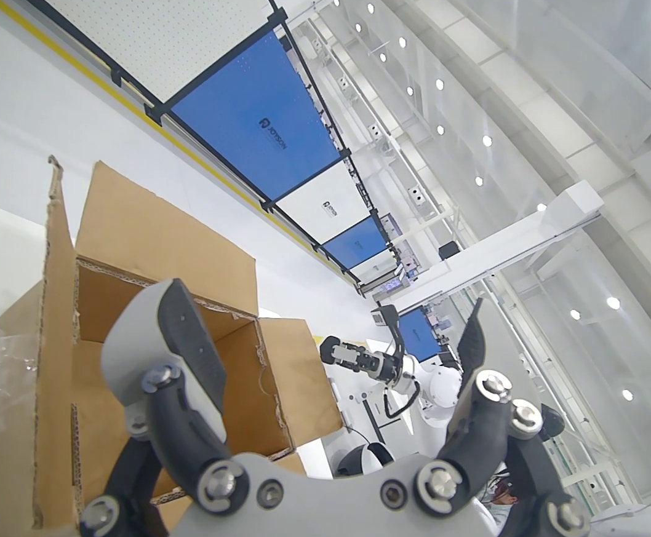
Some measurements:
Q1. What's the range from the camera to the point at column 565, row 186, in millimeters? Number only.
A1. 6386

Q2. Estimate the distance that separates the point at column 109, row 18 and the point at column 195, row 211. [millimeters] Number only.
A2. 1129

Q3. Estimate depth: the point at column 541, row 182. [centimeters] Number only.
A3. 675.1

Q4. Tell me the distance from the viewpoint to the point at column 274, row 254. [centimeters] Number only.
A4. 302.1

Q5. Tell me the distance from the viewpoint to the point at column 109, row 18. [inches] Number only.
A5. 63.2

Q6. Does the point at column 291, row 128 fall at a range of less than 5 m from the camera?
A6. Yep

